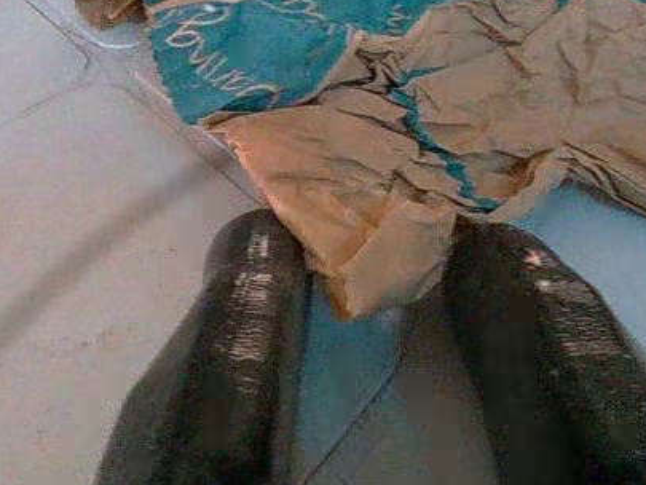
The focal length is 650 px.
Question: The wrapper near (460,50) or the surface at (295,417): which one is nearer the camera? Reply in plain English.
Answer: The closer one is the surface at (295,417).

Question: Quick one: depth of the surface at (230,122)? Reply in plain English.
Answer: Its depth is about 11.0 cm.

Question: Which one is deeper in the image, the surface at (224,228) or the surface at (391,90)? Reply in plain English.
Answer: the surface at (391,90)

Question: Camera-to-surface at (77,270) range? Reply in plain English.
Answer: It's roughly 12.6 cm from the lens.

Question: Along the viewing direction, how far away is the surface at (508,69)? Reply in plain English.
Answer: Close to 12.9 cm.

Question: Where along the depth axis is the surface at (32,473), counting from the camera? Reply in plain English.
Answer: Looks like 10.0 cm.

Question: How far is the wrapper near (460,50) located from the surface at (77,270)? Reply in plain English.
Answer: They're about 8.7 cm apart.

